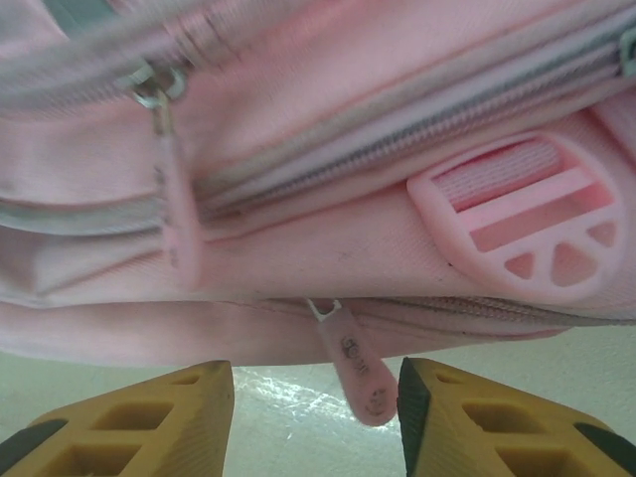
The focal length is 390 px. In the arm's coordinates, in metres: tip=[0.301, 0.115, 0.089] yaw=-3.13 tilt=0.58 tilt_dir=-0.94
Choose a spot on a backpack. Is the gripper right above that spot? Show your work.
Backpack: at (328, 247)
Spot straight below the gripper: (335, 373)
Gap right in the picture: about 0.002 m
Gap up in the picture: about 0.033 m
Picture right, in the arm's axes = (cos(yaw), sin(yaw)) = (cos(-3.13), sin(-3.13)) = (-1.000, -0.012)
Picture up, in the arm's axes = (-sin(yaw), cos(yaw)) = (0.012, -1.000)
Move = gap right * picture right + gap up * picture up = 0.002 * (-1.000, -0.012) + 0.033 * (0.012, -1.000) = (-0.002, -0.033) m
Target = tip + move = (0.301, 0.115) + (-0.002, -0.033) = (0.299, 0.082) m
Length of the move = sqrt((-0.002)^2 + (-0.033)^2) = 0.033 m
Lined up (within 0.02 m)? 0.033 >= 0.02, so no
